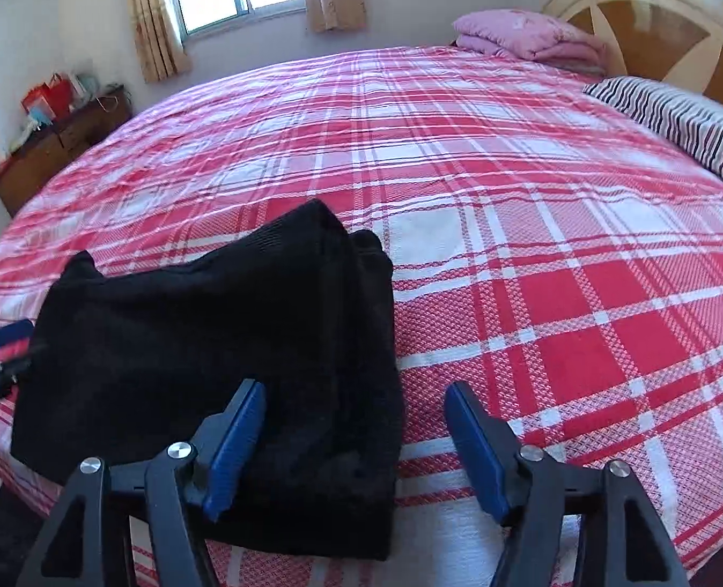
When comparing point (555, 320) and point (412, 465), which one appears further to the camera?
point (555, 320)

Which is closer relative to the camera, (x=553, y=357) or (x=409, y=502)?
(x=409, y=502)

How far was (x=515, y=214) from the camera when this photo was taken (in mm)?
195

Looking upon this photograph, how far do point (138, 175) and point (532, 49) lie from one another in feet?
3.784

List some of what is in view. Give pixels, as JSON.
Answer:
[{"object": "wooden dresser", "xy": [56, 149]}]

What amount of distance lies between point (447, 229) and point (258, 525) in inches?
7.29

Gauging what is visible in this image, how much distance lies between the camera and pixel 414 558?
0.273 feet

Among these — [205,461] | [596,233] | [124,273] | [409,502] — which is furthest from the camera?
[124,273]

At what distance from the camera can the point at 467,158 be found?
27.9 cm

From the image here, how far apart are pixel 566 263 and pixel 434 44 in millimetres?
2344

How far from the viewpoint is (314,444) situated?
10.6 centimetres

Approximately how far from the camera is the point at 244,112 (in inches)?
22.07

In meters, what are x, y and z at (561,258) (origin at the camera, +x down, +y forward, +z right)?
(-0.020, 0.161, 0.114)

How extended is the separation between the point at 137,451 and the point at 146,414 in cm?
1.9

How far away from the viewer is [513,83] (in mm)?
552

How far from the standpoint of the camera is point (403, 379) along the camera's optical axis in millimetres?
133

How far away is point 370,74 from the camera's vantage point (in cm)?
67.5

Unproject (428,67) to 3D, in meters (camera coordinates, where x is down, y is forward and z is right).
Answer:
(-0.589, 0.698, 0.179)
